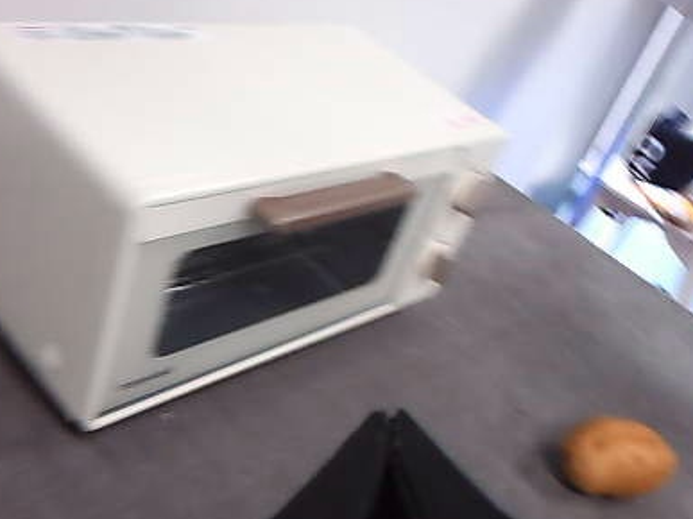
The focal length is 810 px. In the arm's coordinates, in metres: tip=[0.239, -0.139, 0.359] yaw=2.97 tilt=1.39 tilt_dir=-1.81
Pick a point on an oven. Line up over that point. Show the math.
Oven: at (215, 194)
Spot straight below the gripper: below the picture
Offset right in the picture ≈ -0.059 m
Offset up in the picture ≈ 0.326 m
Picture right, in the arm's axes = (cos(yaw), sin(yaw)) = (cos(2.97), sin(2.97)) = (-0.985, 0.171)
Picture up, in the arm's axes = (-sin(yaw), cos(yaw)) = (-0.171, -0.985)
Move = offset right × picture right + offset up × picture up = -0.059 × (-0.985, 0.171) + 0.326 × (-0.171, -0.985) = (0.002, -0.331) m
New position = tip + move = (0.239, -0.139) + (0.002, -0.331) = (0.241, -0.470) m
Length of the move = √(0.002² + (-0.331)²) = 0.331 m
Lined up before moving (within 0.02 m)? 0.331 ≥ 0.02, so no
